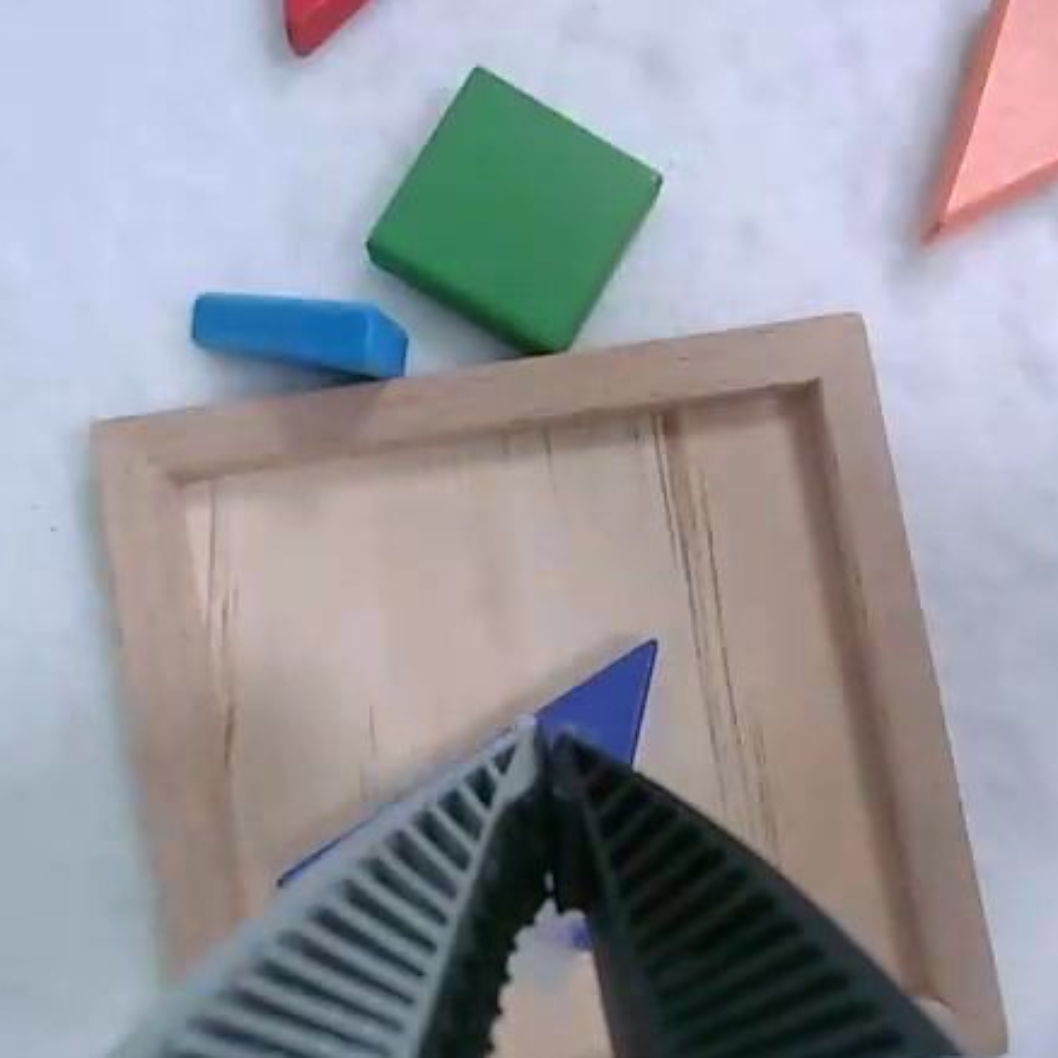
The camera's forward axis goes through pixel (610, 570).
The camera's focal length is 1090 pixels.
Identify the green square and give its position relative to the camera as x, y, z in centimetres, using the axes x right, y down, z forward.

(-1.6, -5.6, 17.4)

